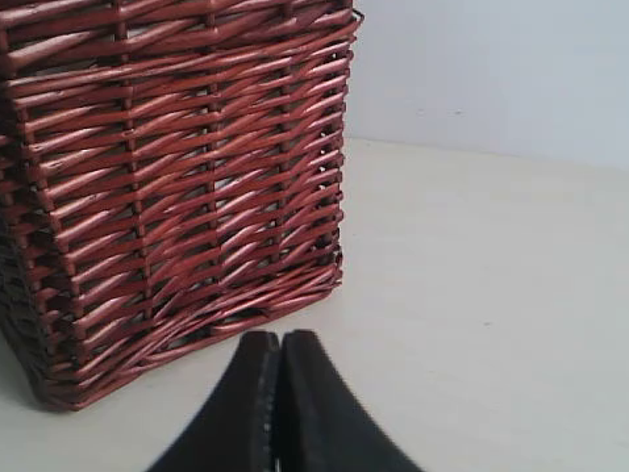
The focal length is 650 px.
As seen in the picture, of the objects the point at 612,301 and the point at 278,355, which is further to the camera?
the point at 612,301

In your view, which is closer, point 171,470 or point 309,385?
point 171,470

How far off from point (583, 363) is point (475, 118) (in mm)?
316

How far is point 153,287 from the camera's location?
36.8cm

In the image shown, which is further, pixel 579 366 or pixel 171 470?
pixel 579 366

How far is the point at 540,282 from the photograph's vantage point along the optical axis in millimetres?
499

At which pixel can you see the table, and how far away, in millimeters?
(516,304), 476 millimeters

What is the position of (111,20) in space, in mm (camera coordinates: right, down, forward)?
(-88, -94, 274)

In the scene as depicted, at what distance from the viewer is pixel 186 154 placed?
0.34 meters

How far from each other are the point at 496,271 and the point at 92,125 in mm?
335

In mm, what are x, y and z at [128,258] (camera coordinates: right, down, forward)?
(-101, 12, 348)

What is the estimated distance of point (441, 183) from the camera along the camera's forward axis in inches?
25.15

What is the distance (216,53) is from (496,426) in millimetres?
257

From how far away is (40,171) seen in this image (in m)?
0.28

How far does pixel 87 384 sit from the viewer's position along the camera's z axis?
14.70 inches

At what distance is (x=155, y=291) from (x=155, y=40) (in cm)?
14.7

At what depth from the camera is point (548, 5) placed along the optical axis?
0.59 m

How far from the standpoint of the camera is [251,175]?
377mm

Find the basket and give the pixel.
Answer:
(136,132)
